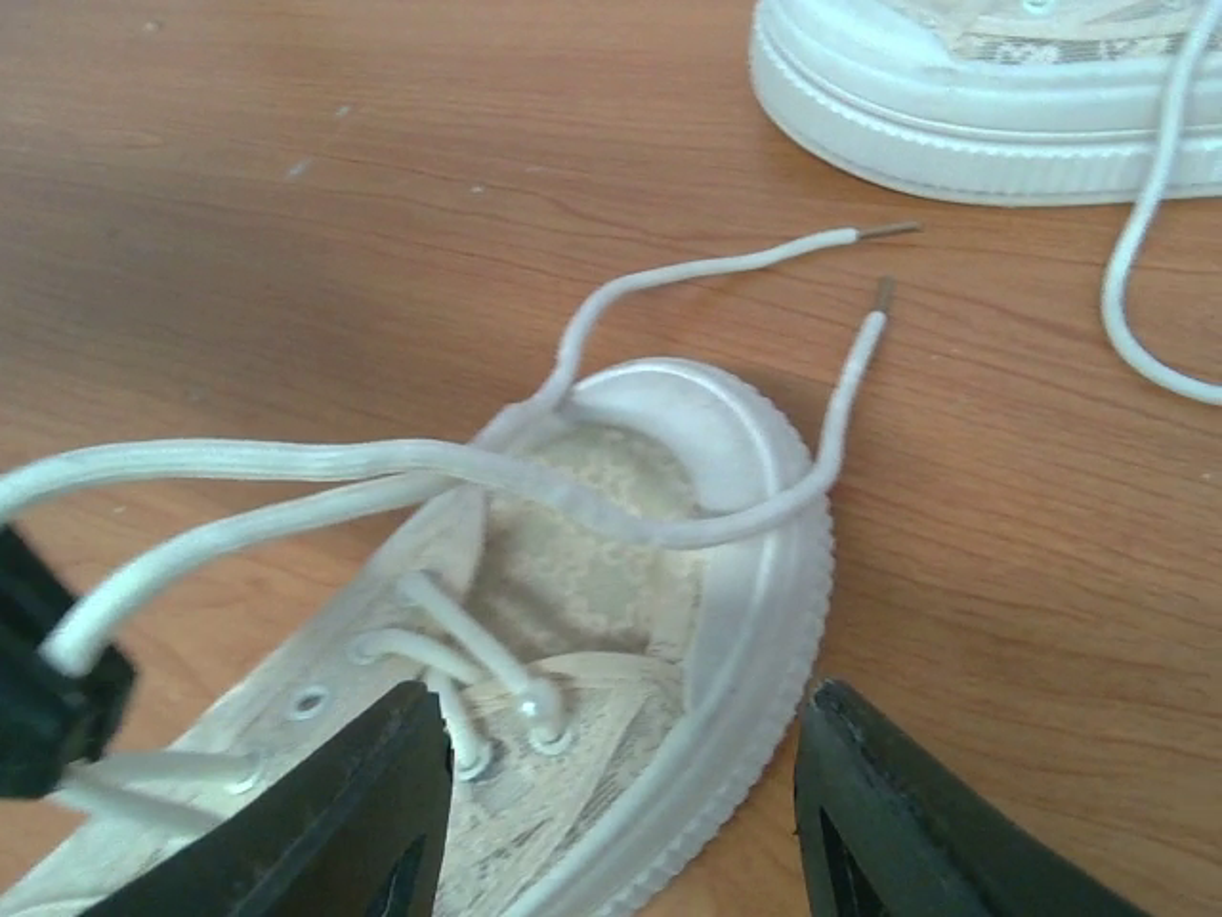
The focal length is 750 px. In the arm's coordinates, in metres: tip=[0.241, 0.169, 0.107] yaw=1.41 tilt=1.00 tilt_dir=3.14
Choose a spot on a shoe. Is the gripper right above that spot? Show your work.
Shoe: at (604, 587)
Spot straight below the gripper: (693, 782)
Error right in the picture ~ -0.020 m
Error up in the picture ~ 0.042 m
Picture right, in the arm's axes = (cos(yaw), sin(yaw)) = (cos(1.41), sin(1.41)) = (0.160, 0.987)
Picture up, in the arm's axes = (-sin(yaw), cos(yaw)) = (-0.987, 0.160)
Move = error right * picture right + error up * picture up = -0.020 * (0.160, 0.987) + 0.042 * (-0.987, 0.160) = (-0.045, -0.013) m
Goal = tip + move = (0.241, 0.169) + (-0.045, -0.013) = (0.196, 0.156) m
Length of the move = sqrt((-0.045)**2 + (-0.013)**2) = 0.047 m
Lined up (within 0.02 m)? 0.047 >= 0.02, so no
